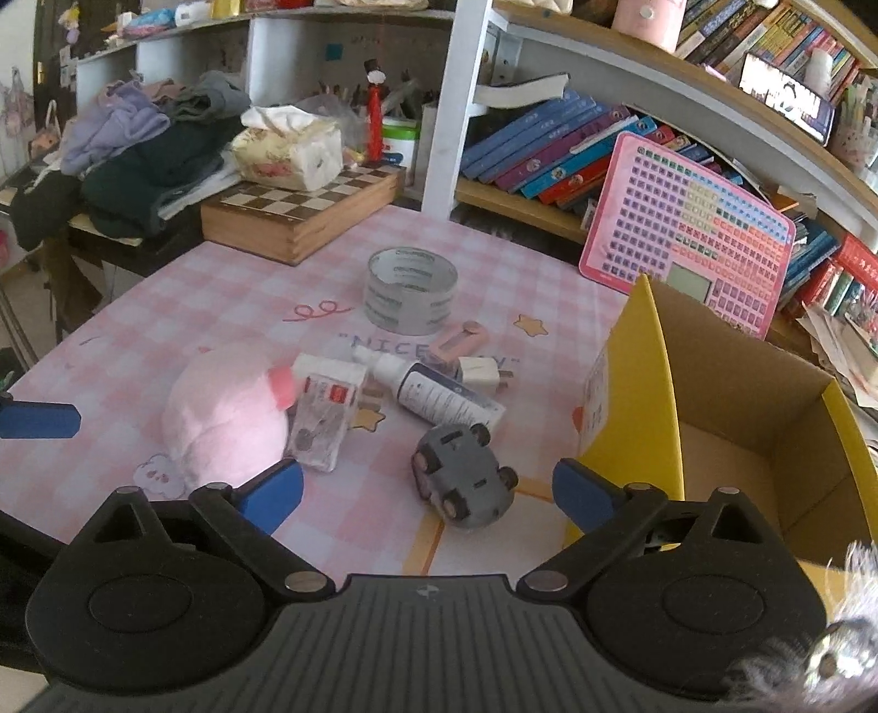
If you reflected this image in a mirror held along its bottom edge, would the reflection show the pink plush toy to the left or right of the white plug?
1) left
2) right
Answer: 1
Should I tell a person facing the camera to turn to their left from the white plug to find the pink plush toy?
1) no
2) yes
Answer: 1
For which would a laser rangefinder at the camera measure a longer light flight time: the pink plush toy or the pink clip?
1) the pink clip
2) the pink plush toy
Answer: 1
With y measured upward from the image's bottom edge, which of the overturned grey toy car or the pink clip comes first when sorting by y ascending?
1) the overturned grey toy car
2) the pink clip
Answer: 1
If the camera moved only as far as the pink clip is away, would it still fall short of the overturned grey toy car?
1) no
2) yes
Answer: 1
